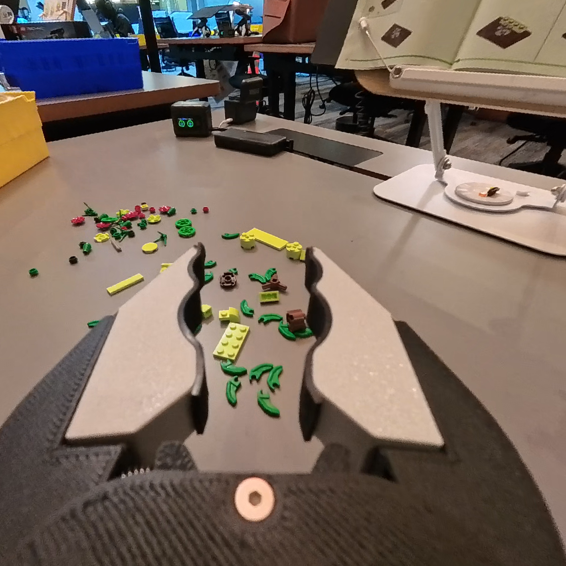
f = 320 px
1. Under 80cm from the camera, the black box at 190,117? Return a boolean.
True
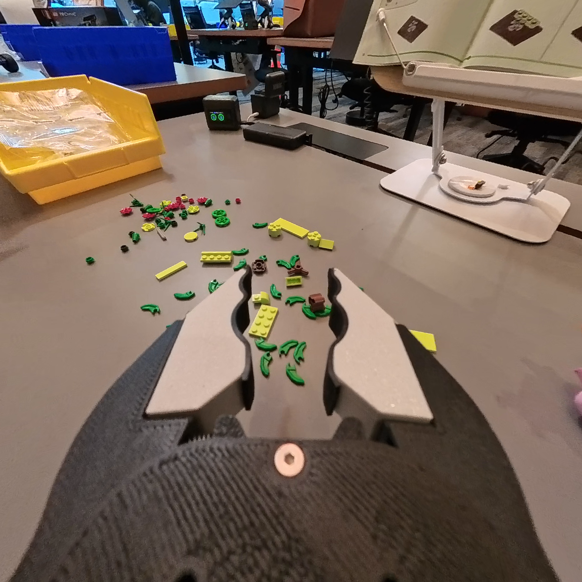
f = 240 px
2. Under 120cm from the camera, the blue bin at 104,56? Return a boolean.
True
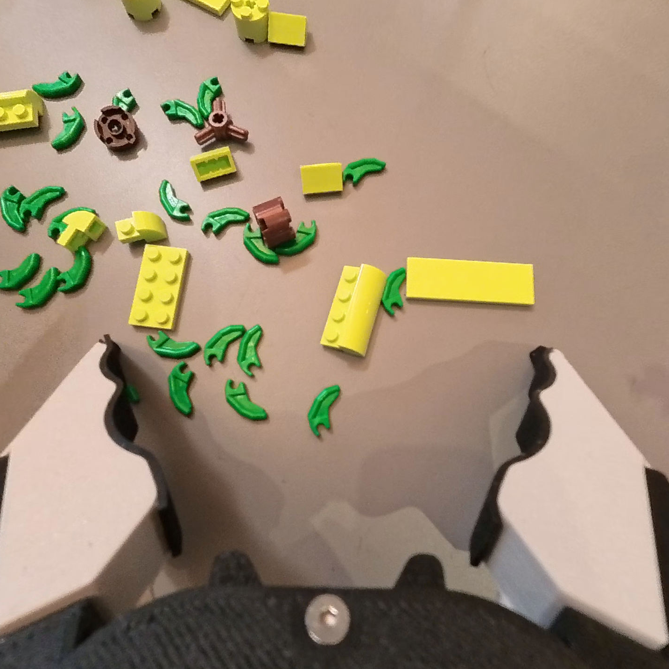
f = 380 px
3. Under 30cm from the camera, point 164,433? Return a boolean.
True
